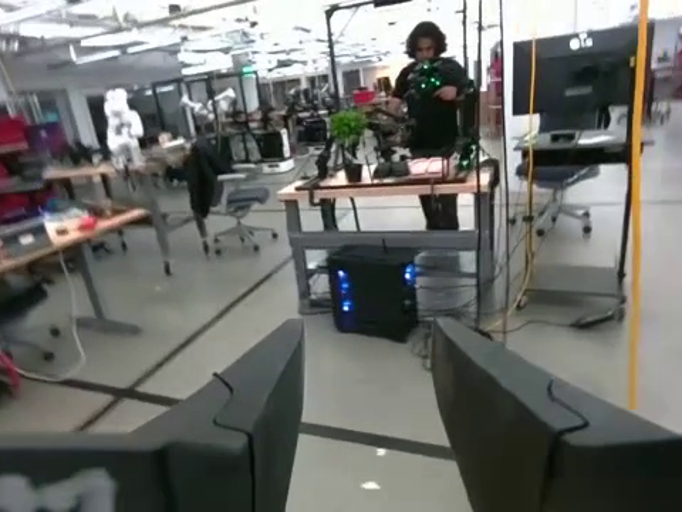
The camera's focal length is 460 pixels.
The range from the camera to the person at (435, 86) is 9.5 feet.
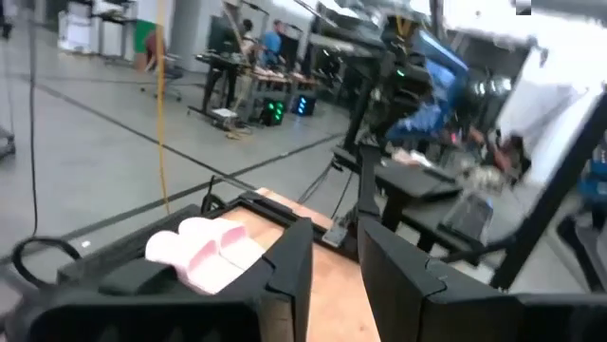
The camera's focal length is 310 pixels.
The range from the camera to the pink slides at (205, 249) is 1.9 feet.
